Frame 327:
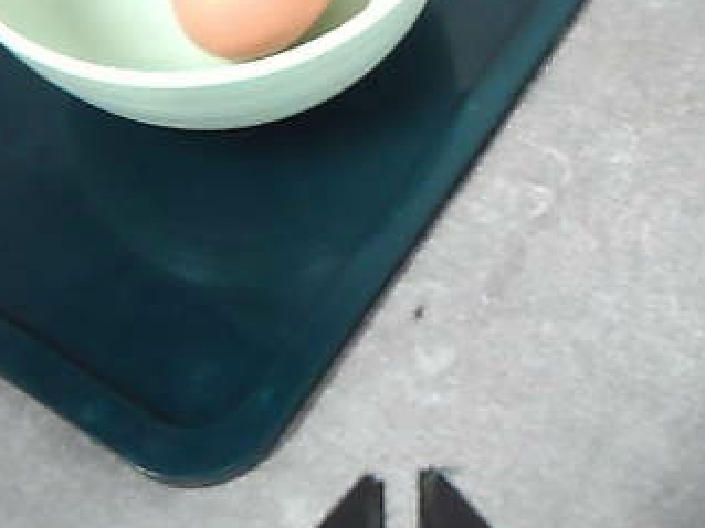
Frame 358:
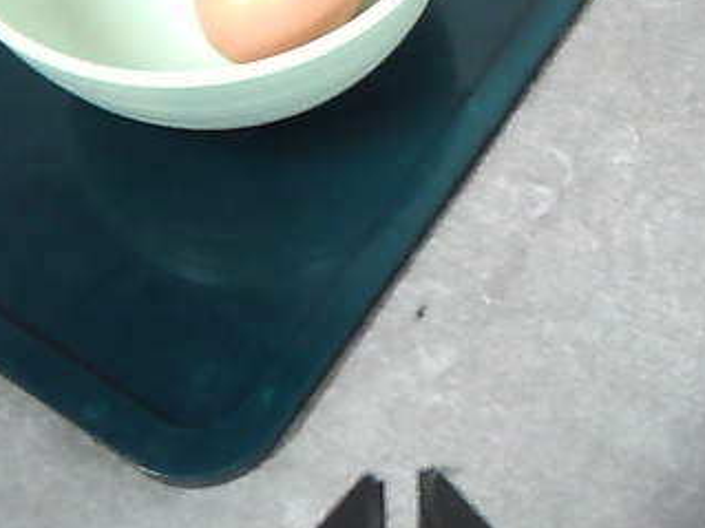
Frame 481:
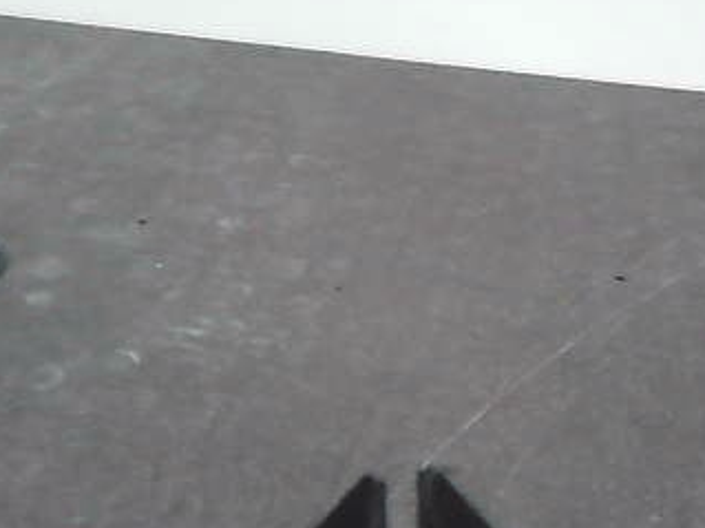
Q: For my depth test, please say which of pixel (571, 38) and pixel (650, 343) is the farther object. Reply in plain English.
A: It's pixel (571, 38).
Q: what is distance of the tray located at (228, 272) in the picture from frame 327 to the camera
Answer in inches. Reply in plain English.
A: 10.5 inches from the camera.
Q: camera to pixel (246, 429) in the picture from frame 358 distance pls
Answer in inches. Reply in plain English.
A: I'd estimate 9.6 inches.
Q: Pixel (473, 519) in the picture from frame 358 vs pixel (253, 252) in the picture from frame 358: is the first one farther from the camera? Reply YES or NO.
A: NO
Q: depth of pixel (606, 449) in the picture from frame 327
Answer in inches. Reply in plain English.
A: It's 9.6 inches away.
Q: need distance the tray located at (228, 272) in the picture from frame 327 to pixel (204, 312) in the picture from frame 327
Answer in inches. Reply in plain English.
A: 0.5 inches or so.
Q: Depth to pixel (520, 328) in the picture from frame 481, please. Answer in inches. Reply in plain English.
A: Roughly 16.4 inches from the viewpoint.
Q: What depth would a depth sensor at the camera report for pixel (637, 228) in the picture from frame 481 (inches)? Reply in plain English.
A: I'd say 19.9 inches.
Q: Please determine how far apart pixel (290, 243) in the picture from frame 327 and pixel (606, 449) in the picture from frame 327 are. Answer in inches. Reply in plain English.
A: They're about 3.8 inches apart.
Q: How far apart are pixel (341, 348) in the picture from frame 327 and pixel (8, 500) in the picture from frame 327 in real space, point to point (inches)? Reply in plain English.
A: Approximately 3.5 inches.
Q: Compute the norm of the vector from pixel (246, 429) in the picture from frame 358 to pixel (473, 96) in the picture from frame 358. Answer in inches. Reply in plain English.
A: Estimated: 4.4 inches.
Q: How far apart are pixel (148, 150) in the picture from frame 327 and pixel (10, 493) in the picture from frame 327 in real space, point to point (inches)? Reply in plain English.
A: That's roughly 3.9 inches.
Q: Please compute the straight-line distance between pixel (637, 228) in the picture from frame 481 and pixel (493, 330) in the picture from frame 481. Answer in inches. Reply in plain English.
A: Estimated: 5.3 inches.
